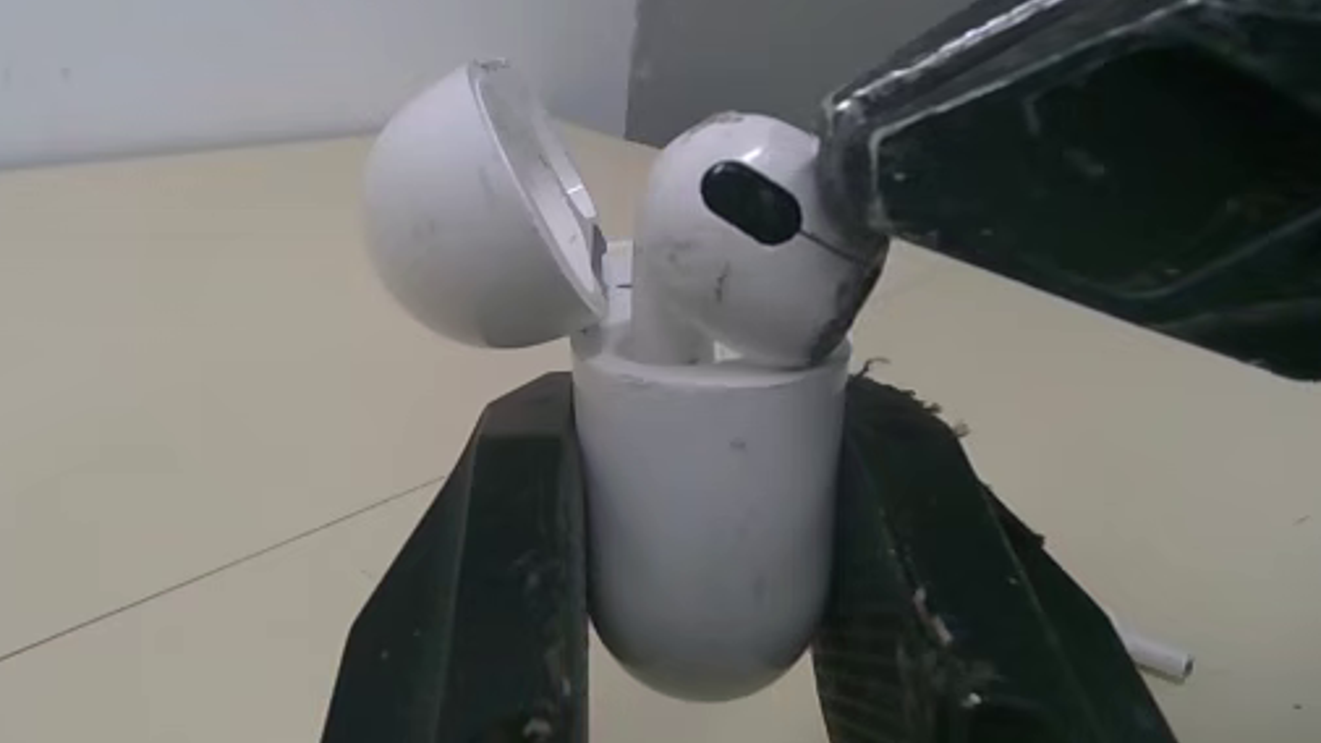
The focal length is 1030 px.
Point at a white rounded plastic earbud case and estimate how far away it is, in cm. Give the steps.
Position in the image: (715, 451)
Endpoints: (463, 65), (811, 634)
Span in the image = √((811 - 463)² + (634 - 65)²) = 667 px
True span ≈ 4.9 cm
Depth = focal length × true span / span in the image = 1030 × 4.9 / 667 = 7.6 cm
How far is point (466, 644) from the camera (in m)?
0.06
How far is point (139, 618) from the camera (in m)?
0.23
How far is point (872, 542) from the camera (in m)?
0.07
